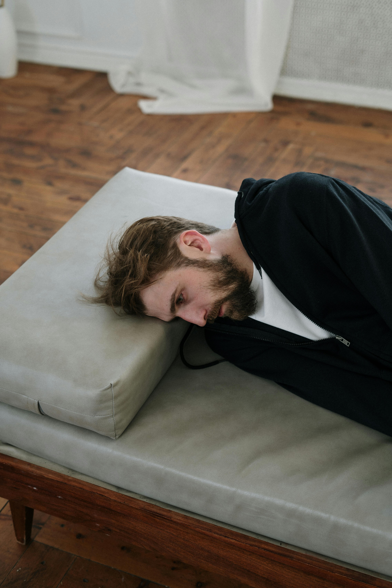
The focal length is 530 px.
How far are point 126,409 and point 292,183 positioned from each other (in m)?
0.65

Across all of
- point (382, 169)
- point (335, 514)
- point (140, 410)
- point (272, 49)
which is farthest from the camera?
point (272, 49)

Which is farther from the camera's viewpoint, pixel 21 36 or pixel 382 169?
pixel 21 36

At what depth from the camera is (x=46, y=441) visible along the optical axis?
117cm

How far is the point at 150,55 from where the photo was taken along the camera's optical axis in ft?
11.4

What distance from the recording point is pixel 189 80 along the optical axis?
3.43 m

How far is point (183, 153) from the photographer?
2.88 metres

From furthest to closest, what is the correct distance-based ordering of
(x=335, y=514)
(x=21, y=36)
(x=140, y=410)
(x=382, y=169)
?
1. (x=21, y=36)
2. (x=382, y=169)
3. (x=140, y=410)
4. (x=335, y=514)

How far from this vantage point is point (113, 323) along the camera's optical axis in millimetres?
1214

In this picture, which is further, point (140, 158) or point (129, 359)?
point (140, 158)

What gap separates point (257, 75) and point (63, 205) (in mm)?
1489

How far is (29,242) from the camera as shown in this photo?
2312mm

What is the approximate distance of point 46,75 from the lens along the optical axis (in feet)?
12.5

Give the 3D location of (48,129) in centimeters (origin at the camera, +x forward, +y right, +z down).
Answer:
(315, -87, -97)

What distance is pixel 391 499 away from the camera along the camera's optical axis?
1021mm

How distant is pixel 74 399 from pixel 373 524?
0.62m

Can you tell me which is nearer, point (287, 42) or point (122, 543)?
point (122, 543)

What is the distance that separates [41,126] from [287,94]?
5.10 ft

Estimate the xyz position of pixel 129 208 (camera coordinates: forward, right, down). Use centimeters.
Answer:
(153, -19, -25)

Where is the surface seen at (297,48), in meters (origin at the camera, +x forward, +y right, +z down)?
(3.20, 0.61, -1.48)

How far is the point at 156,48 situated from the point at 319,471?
3.07 m

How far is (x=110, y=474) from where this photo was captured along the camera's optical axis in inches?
44.8

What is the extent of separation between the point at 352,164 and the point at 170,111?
123 cm
